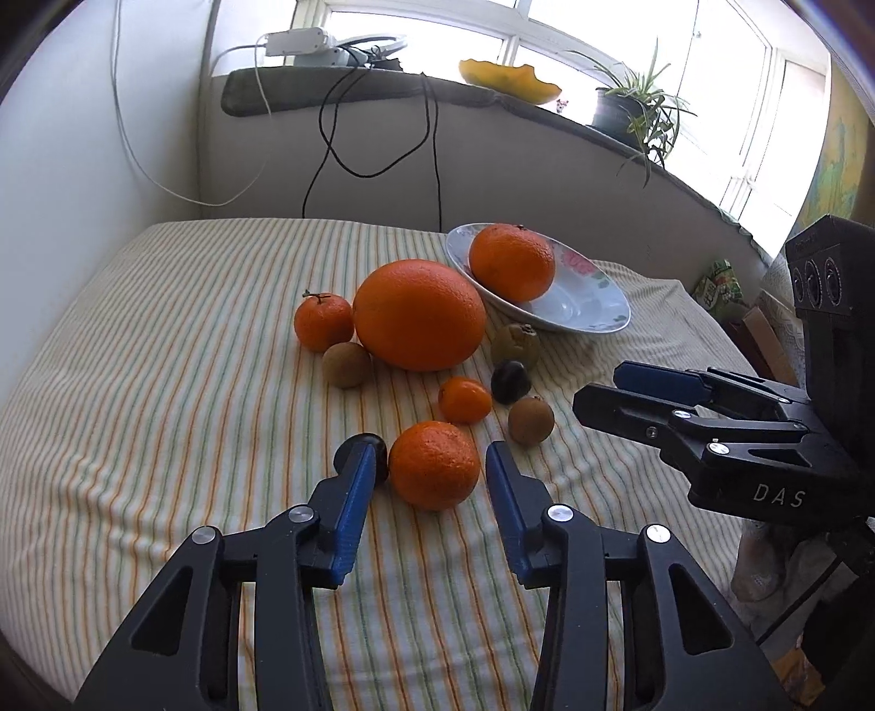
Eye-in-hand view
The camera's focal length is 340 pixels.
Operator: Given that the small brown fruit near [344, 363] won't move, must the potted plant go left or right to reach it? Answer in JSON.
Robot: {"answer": "left"}
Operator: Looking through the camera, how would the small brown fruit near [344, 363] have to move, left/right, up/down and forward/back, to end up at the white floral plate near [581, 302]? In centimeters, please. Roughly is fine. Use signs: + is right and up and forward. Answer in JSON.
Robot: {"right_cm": 19, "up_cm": 6, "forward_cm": 12}
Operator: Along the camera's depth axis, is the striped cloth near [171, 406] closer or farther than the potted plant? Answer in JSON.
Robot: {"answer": "closer"}
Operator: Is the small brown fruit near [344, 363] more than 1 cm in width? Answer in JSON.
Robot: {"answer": true}
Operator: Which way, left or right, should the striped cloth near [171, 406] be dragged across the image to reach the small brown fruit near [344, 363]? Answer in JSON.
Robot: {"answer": "right"}
